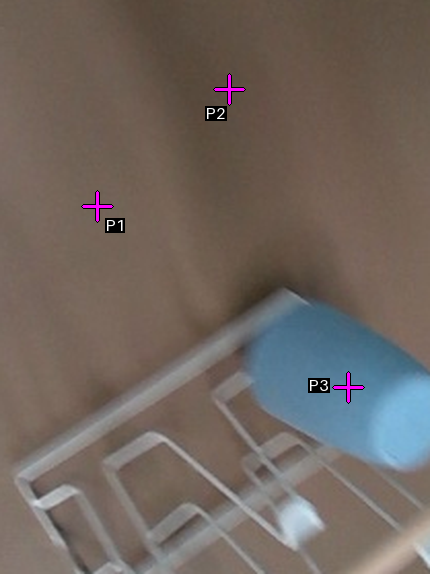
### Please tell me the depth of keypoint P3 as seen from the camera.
approx. 46.2 cm

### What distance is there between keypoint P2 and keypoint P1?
approx. 11.3 cm

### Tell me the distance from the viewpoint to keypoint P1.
approx. 48.7 cm

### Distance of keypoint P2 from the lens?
approx. 50.3 cm

